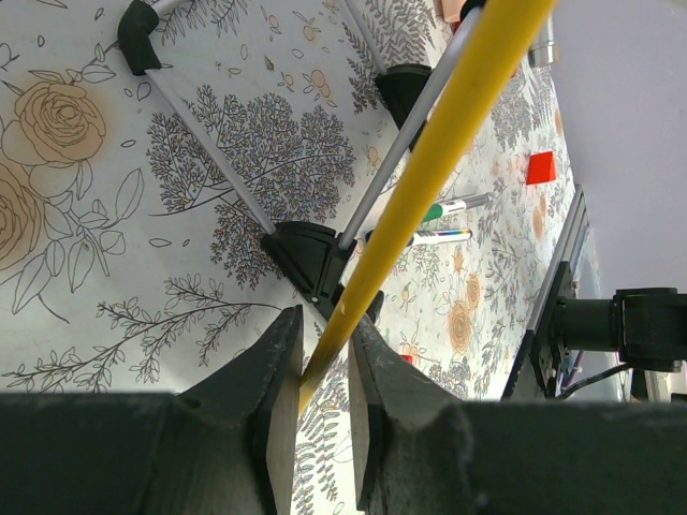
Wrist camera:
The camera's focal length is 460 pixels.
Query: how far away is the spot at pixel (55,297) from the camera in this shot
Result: 14.1 cm.
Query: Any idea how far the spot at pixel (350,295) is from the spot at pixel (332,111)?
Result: 19.4 cm.
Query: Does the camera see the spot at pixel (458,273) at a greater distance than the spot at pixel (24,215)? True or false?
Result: True.
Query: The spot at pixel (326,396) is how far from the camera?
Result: 24.0 cm.
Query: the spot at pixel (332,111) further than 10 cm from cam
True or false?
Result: True.
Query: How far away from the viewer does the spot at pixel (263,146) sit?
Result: 21.7 cm.
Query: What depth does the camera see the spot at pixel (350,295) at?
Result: 8.9 cm.
